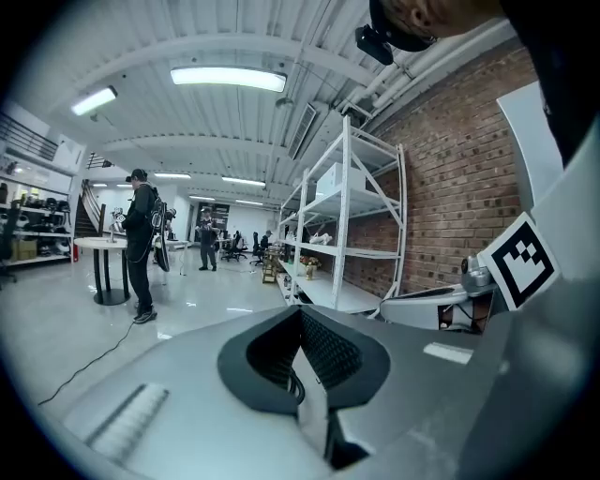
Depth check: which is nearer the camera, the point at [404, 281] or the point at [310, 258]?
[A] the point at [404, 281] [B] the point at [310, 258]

A

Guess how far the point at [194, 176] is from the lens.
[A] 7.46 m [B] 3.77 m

B

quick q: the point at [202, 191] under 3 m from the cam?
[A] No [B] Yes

A

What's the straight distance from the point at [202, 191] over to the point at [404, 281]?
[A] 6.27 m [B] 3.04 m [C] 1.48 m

A

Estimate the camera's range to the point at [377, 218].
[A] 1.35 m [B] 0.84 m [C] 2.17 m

A

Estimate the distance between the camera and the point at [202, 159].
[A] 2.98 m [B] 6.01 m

A

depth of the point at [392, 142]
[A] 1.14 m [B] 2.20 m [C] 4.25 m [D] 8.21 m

A

